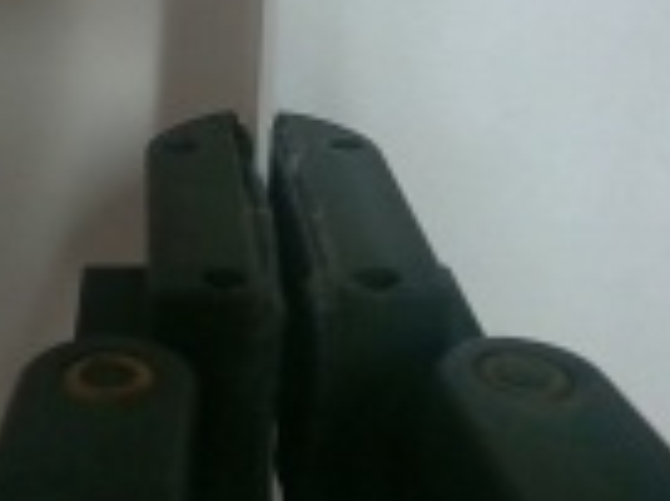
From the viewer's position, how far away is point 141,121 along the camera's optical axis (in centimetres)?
16.7

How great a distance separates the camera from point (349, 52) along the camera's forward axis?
0.176 meters

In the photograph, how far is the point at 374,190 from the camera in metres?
0.105

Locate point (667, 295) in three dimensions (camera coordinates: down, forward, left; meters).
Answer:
(0.007, 0.187, -0.053)

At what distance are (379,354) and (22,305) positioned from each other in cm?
9.5

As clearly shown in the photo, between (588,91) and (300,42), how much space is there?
4.8cm

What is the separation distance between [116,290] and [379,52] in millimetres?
95

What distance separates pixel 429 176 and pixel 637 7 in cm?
4.5

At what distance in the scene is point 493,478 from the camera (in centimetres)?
6.8

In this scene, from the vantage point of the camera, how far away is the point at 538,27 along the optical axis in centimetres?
18.2

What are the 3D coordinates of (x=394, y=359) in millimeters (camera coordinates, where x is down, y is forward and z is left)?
(8, 86, -4)

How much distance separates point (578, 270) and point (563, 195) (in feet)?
0.040

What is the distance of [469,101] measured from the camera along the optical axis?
0.180 meters

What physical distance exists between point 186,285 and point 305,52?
9.7cm

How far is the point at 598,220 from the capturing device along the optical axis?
7.27 inches

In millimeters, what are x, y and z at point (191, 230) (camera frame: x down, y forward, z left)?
(-2, 93, 13)

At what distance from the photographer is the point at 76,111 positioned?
0.165m

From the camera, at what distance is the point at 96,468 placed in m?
0.065
